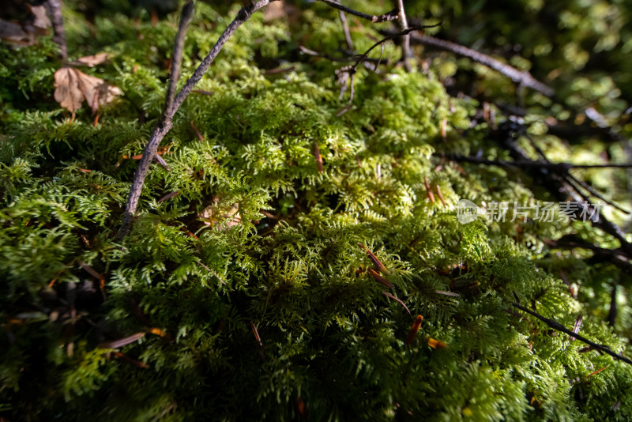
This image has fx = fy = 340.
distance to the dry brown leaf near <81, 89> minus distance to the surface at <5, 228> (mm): 51
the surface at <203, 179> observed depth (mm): 155
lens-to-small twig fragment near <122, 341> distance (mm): 116
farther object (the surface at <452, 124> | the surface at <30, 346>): surface at <452, 124>
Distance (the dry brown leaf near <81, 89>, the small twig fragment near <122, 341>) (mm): 133
